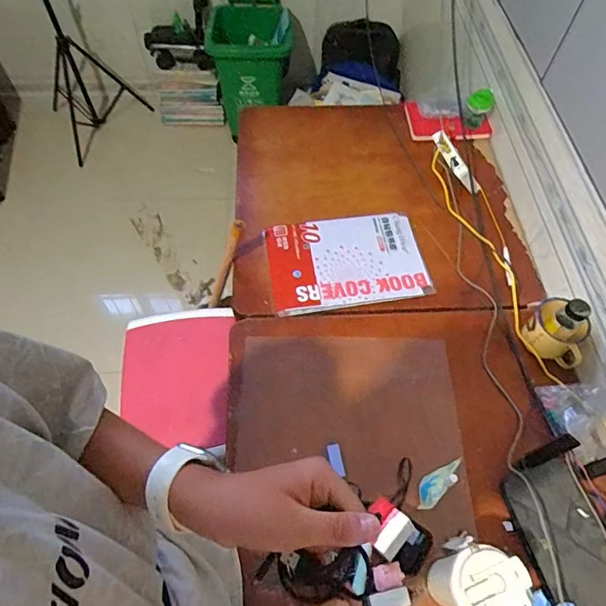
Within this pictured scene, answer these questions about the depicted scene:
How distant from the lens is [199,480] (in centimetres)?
32.7

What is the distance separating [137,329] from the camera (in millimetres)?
1013

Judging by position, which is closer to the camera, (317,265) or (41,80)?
(317,265)

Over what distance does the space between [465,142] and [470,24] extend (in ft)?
1.51

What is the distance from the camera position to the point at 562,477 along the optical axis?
0.78 m

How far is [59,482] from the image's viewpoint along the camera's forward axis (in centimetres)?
31.4

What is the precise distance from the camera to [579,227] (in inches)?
37.03

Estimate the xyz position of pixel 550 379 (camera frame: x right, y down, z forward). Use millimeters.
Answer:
(476, 147, 887)

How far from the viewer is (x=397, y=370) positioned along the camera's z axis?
35.05 inches

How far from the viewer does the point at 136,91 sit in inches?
86.06

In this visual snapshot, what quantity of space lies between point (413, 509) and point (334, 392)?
0.24m

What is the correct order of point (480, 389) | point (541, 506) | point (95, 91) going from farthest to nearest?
point (95, 91), point (480, 389), point (541, 506)

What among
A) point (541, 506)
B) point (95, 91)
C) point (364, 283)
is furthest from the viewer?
point (95, 91)

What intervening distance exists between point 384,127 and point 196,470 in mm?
1130

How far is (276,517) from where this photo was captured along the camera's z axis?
0.961 ft

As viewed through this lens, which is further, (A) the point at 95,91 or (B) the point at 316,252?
(A) the point at 95,91

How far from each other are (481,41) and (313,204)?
80.9 cm

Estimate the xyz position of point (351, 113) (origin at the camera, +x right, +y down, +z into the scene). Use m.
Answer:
(0.134, -0.528, 1.283)

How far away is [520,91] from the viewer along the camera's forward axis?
114.9 cm

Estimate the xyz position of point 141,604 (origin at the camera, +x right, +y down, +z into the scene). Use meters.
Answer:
(-0.114, 0.213, 0.326)

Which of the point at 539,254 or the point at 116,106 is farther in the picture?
the point at 116,106

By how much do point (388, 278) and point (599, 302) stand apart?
0.40 metres

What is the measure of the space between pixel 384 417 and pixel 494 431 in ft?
0.65
